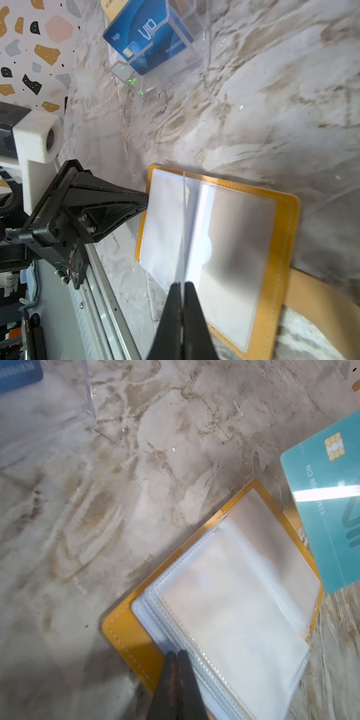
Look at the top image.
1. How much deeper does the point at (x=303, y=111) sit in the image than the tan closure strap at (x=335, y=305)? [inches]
Approximately 0.8 inches.
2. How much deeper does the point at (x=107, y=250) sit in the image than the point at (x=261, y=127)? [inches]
Approximately 6.6 inches.
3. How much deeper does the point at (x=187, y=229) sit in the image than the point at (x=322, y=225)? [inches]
Approximately 2.6 inches.
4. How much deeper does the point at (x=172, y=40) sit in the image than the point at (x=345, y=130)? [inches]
Approximately 3.2 inches.
